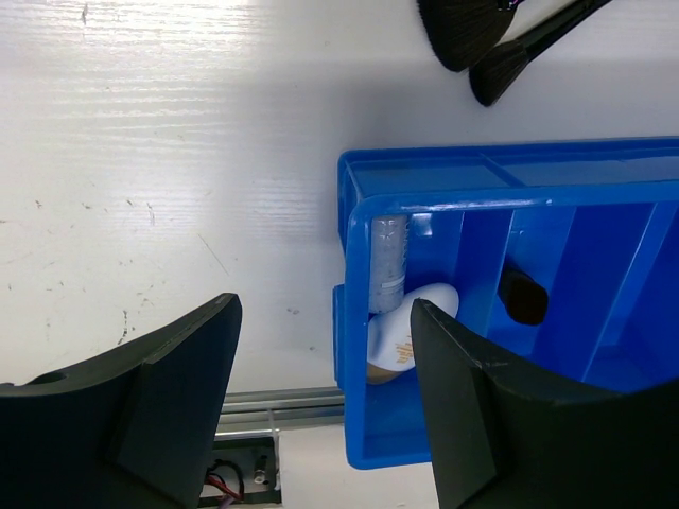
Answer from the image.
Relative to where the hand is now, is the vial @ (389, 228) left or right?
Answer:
right
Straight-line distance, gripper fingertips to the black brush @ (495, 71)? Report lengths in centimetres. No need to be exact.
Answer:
17
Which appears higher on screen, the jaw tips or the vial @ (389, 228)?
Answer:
the vial @ (389, 228)
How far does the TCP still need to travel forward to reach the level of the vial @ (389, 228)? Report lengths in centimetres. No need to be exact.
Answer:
8
